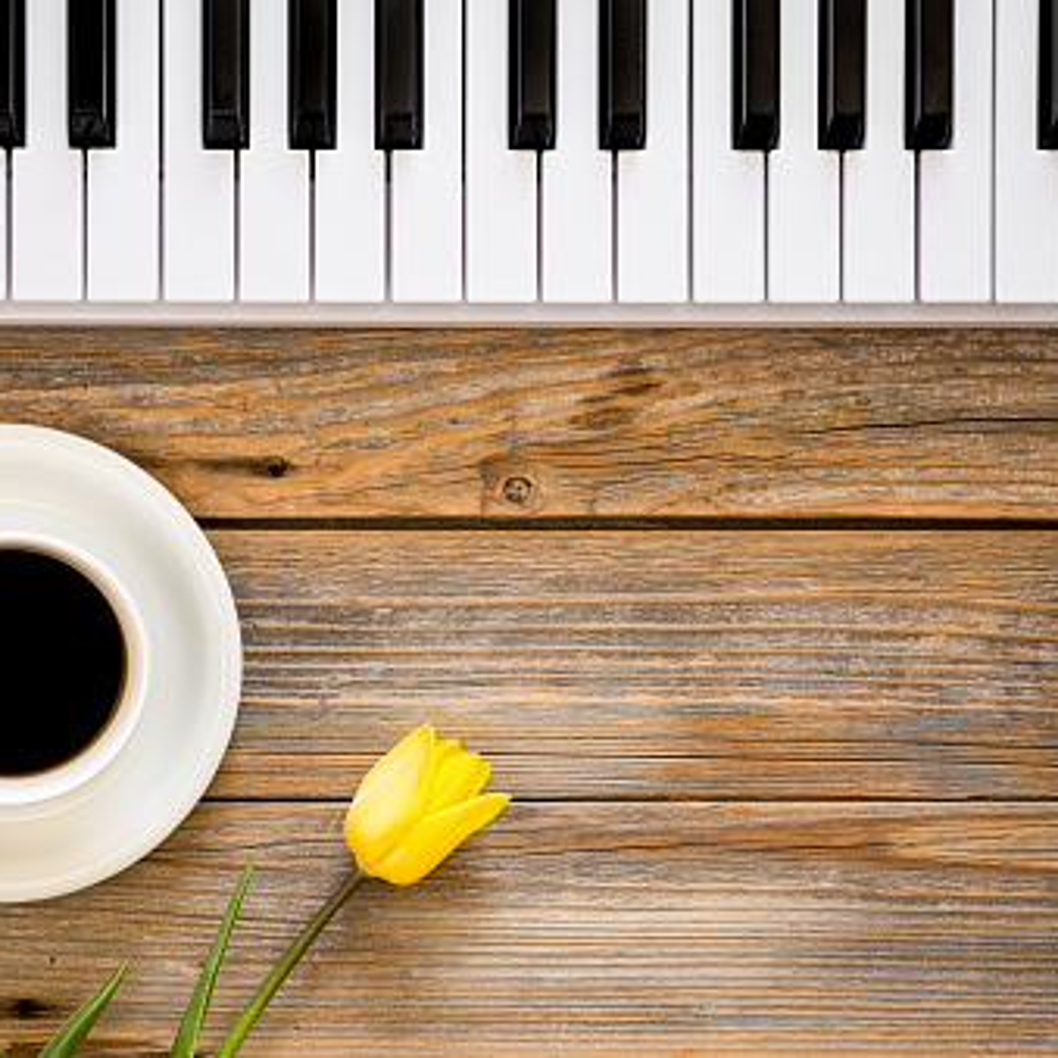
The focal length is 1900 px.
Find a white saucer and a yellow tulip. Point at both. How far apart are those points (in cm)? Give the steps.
White saucer: pixel (132, 550), depth: about 60.6 cm
Yellow tulip: pixel (419, 806), depth: about 57.9 cm
Offset in the image plane: about 11.9 cm
Depth offset = 60.6 - 57.9 = 2.7 cm
Straight-line distance = sqrt(offset in the image plane^2 + depth offset^2) = sqrt(11.9^2 + 2.7^2) = 12.2 cm
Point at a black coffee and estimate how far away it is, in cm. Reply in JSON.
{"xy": [10, 663], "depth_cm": 59.0}
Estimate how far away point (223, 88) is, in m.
0.56
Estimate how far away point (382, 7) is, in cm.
56.3
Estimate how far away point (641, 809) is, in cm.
62.7
